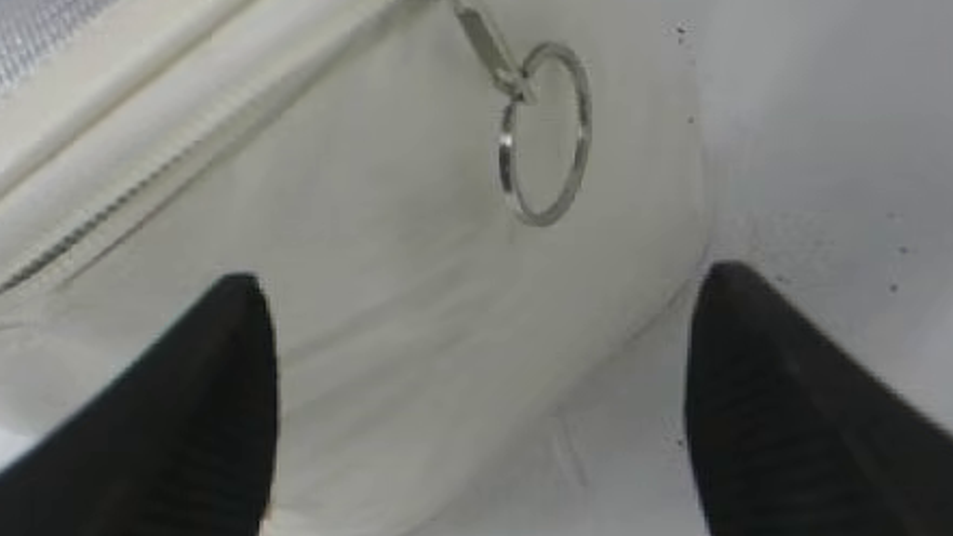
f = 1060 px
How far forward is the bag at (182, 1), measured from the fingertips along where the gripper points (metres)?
0.026 metres

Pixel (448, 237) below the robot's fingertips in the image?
no

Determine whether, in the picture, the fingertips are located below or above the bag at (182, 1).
below

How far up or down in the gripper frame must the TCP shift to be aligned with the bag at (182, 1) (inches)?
1.4 inches up

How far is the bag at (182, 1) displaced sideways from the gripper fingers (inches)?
1.4 inches to the left

